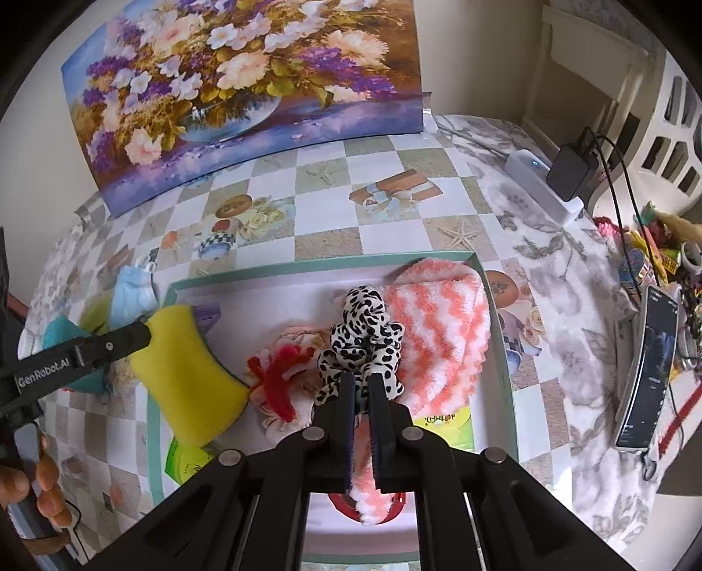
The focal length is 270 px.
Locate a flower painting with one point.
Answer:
[237,87]

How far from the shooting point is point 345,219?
0.880 ft

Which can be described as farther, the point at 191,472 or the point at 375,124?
the point at 375,124

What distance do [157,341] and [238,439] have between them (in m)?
0.100

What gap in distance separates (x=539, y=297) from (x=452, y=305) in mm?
133

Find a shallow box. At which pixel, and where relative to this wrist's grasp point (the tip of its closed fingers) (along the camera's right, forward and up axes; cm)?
(252, 309), offset (-9.5, 10.3, 3.7)

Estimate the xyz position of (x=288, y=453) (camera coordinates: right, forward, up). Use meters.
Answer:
(-0.020, 0.068, -0.041)

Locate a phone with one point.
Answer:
(650,373)

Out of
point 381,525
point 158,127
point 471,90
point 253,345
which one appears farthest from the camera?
point 471,90

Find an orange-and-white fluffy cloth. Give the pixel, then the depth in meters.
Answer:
(438,325), 0.154 meters

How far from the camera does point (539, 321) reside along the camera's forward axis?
0.206 metres

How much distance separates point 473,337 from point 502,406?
0.063 metres

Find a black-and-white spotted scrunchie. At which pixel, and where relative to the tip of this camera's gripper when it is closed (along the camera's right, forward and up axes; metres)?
[364,338], offset (0.004, 0.034, 0.019)

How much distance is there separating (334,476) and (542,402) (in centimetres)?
19.9

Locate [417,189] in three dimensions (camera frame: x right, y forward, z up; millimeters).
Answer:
(70, 278, 135)

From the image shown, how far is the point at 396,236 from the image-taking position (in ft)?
0.836

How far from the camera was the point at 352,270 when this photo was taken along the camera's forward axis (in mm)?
226

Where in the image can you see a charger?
(570, 171)

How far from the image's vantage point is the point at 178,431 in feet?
0.508

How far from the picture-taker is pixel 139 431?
7.59 inches

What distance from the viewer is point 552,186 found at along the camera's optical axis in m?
0.236

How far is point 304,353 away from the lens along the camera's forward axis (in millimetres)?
166

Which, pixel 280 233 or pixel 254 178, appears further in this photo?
pixel 254 178
